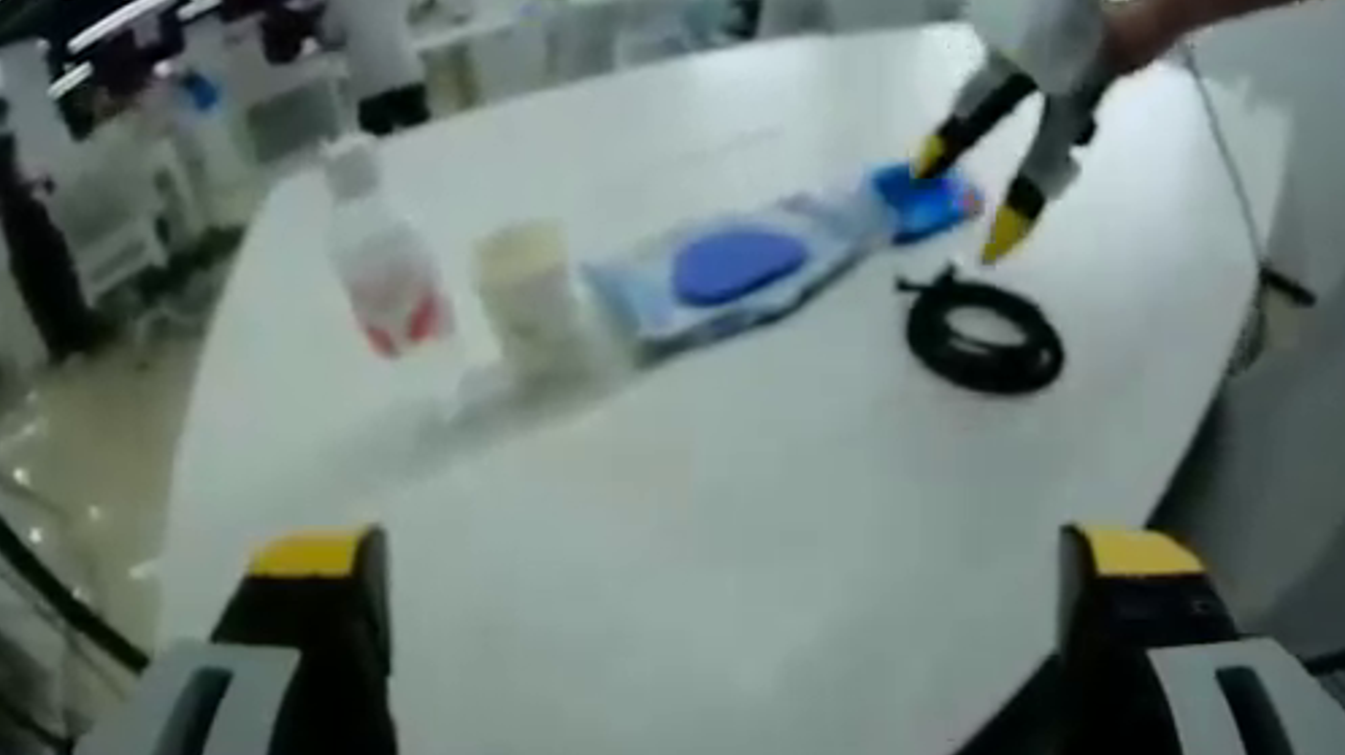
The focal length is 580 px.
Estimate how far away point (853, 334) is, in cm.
37.6
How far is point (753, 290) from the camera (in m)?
0.42
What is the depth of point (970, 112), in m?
0.36
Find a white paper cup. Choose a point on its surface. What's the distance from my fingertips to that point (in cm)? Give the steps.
Where the fingertips would meet: pixel (704, 518), depth: about 12.4 cm
White paper cup: pixel (526, 293), depth: about 31.6 cm
Forward = object depth - fingertip depth = 31.6 - 12.4 = 19.2 cm
Right of the fingertips: about -10.6 cm
Down from the fingertips: about -5.2 cm
Distance = sqrt(forward^2 + right^2 + down^2) = sqrt(19.2^2 + (-10.6)^2 + (-5.2)^2) = 22.5 cm
